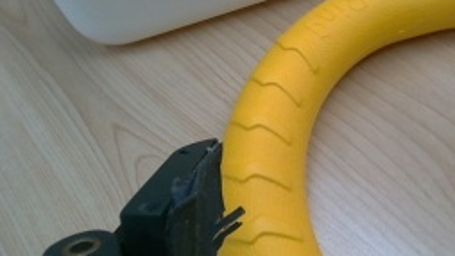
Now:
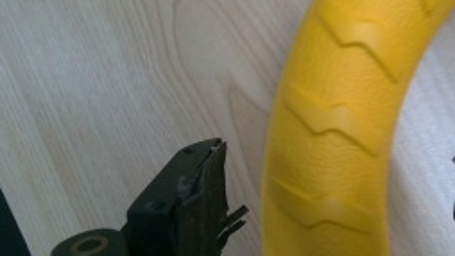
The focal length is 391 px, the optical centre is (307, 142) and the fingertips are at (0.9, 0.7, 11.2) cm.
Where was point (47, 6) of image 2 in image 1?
[37, 189]
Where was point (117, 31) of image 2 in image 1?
[92, 192]
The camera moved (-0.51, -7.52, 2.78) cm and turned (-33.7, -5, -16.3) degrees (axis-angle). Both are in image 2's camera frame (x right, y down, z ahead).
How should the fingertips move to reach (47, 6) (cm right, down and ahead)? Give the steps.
Match in image 1: (37, 189)
Lens distortion: small
Corrected for the turn = (37, 189) rotated by (33.7, 5, 16.3) degrees = (77, -136)
Disparity in y = -136 - 6 = -142 px
Pixels from centre = -136 - 142 = -278 px
Depth = (focal length × move down - pixels from centre × move ahead) / disparity = (391 × (-7.52) - (-278) × 2.78) / (-142) = (-2940.32 - (-772.84)) / (-142) = -2167.48 / (-142) = 15.3 cm
Right of the camera = (x - centre x) × depth / focal length = (47 - 307) × 15.3 / 391 = -10.2 cm
Down from the camera = (y - centre y) × depth / focal length = (6 - 142) × 15.3 / 391 = -5.3 cm
Offset = (right, down, depth) - fingertips = (-10.2, -5.3, 15.3) - (0.9, 0.7, 11.2) = (-11.1, -6.0, 4.1) cm
Would the fingertips close on that exact spot? no
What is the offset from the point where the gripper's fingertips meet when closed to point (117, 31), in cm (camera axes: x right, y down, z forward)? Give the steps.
Match in image 1: (92, 192)
Lens distortion: small
Corrected for the turn = (92, 192) rotated by (33.7, 5, 16.3) degrees = (135, -115)
Disparity in y = -115 - 31 = -146 px
Pixels from centre = -115 - 142 = -257 px
Depth = (focal length × move down - pixels from centre × move ahead) / disparity = (391 × (-7.52) - (-257) × 2.78) / (-146) = (-2940.32 - (-714.46)) / (-146) = -2225.86 / (-146) = 15.2 cm
Right of the camera = (x - centre x) × depth / focal length = (117 - 307) × 15.2 / 391 = -7.4 cm
Down from the camera = (y - centre y) × depth / focal length = (31 - 142) × 15.2 / 391 = -4.3 cm
Offset = (right, down, depth) - fingertips = (-7.4, -4.3, 15.2) - (0.9, 0.7, 11.2) = (-8.3, -5.0, 4.0) cm
Would the fingertips close on that exact spot? no
